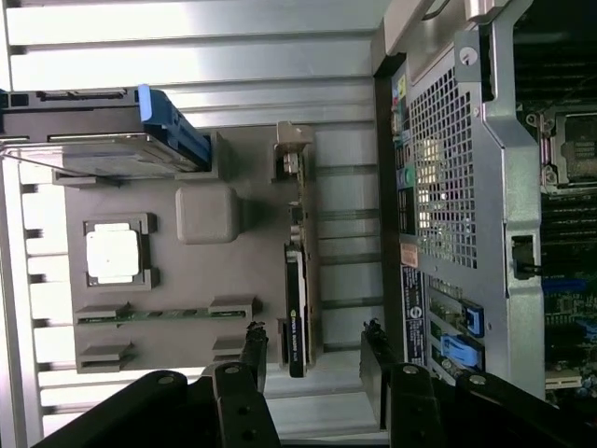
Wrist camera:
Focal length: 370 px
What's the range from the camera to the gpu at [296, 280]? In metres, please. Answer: Roughly 0.248 m.
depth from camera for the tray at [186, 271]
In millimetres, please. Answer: Roughly 322 mm.
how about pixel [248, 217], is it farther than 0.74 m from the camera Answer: No.
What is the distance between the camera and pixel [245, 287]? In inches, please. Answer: Roughly 12.8 in.
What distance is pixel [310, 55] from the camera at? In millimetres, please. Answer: Roughly 324 mm.
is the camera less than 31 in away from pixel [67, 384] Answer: Yes.
